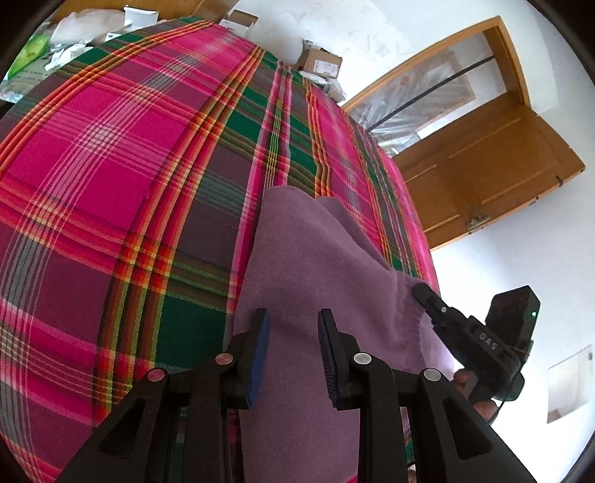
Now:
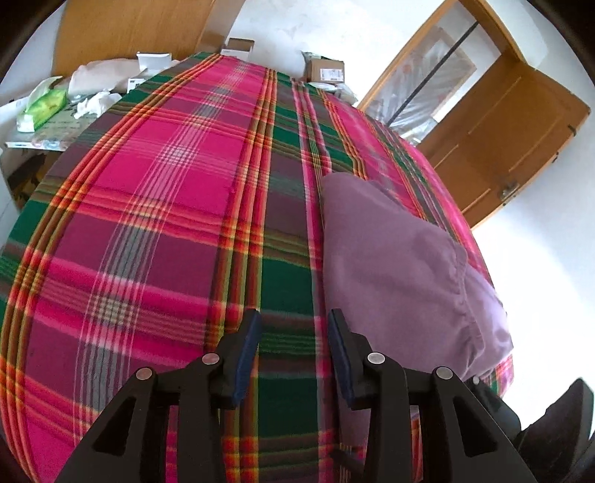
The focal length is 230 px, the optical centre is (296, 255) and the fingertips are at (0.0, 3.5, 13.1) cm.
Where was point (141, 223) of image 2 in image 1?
[36, 233]
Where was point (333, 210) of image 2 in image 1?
[269, 236]
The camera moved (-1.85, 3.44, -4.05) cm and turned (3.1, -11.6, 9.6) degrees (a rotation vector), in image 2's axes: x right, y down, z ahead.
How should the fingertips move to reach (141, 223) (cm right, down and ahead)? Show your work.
Match in image 1: (36, 233)
Lens distortion: too large to triangulate
Depth by eye ~ 12.3 cm
Right of the camera ~ -10.0 cm
Down from the camera ~ -2.1 cm
Offset = (right, down, depth) - fingertips = (-10.0, -2.1, 12.3) - (0.0, 3.5, 13.1) = (-10.0, -5.6, -0.8) cm
Between the fingers? no
